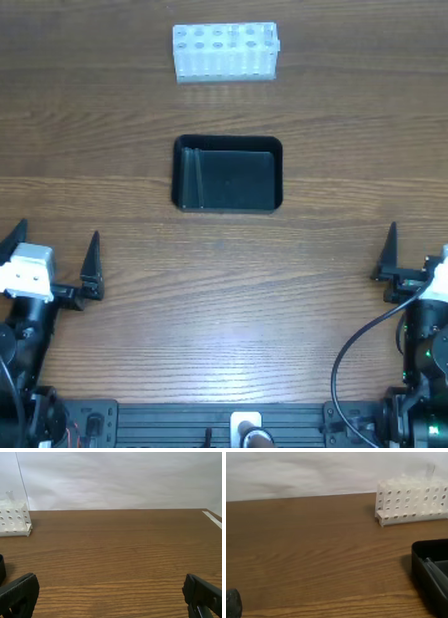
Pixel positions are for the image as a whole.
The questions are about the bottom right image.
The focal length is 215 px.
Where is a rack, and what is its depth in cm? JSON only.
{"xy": [417, 502], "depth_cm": 46.8}
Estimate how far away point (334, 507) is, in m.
0.567
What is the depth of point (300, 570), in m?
0.361
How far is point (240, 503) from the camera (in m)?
0.590
